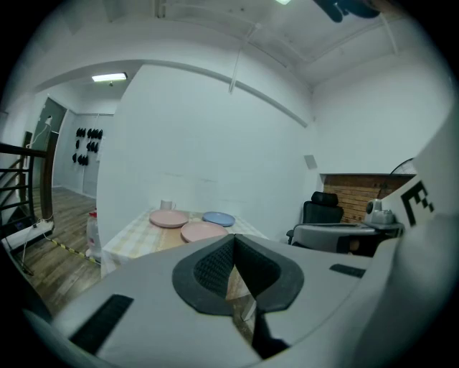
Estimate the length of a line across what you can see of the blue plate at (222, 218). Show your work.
Actual size ≈ 24.7 cm
Edge pixels: (203, 213), (233, 223)
Apparent size = √((233 - 203)² + (223 - 213)²) = 32 px
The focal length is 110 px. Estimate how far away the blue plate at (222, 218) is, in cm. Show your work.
Depth = focal length × actual size / apparent size = 110 × 24.7 / 32 = 84.9 cm
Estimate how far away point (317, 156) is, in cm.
139.6
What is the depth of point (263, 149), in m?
1.120
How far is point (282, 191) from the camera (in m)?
1.250
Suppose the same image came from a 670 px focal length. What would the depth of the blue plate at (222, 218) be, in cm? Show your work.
Depth = focal length × actual size / apparent size = 670 × 24.7 / 32 = 517.2 cm
